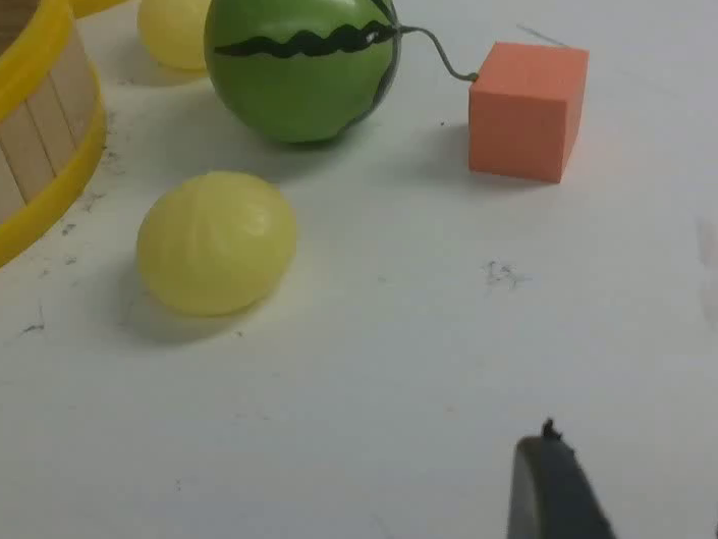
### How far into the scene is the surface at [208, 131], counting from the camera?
392 millimeters

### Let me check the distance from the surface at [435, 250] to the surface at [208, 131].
124 millimeters

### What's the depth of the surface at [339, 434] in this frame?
272 millimeters

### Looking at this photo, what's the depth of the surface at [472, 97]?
331 millimeters

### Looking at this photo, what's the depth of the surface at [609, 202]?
336 millimeters

